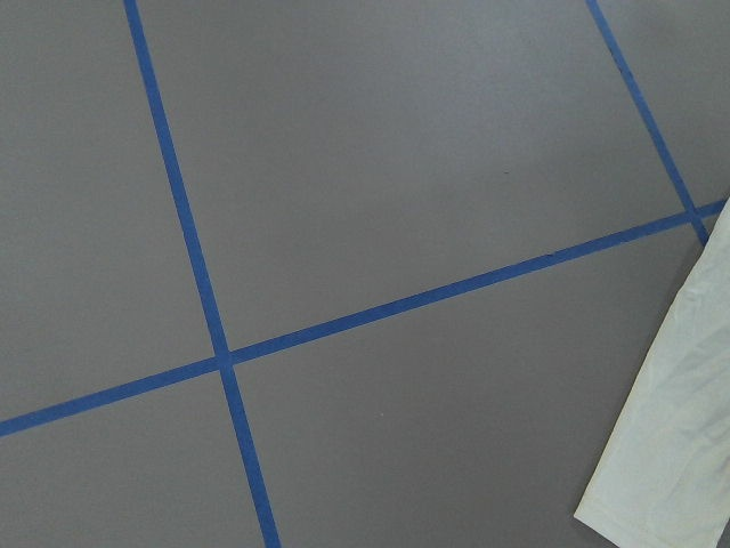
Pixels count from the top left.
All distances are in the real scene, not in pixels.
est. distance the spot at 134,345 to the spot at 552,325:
31.3 cm
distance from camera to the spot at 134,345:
38.0 cm
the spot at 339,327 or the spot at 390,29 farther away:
The spot at 390,29
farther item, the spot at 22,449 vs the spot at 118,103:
The spot at 118,103
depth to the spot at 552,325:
41.2 cm
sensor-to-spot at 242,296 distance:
39.6 cm
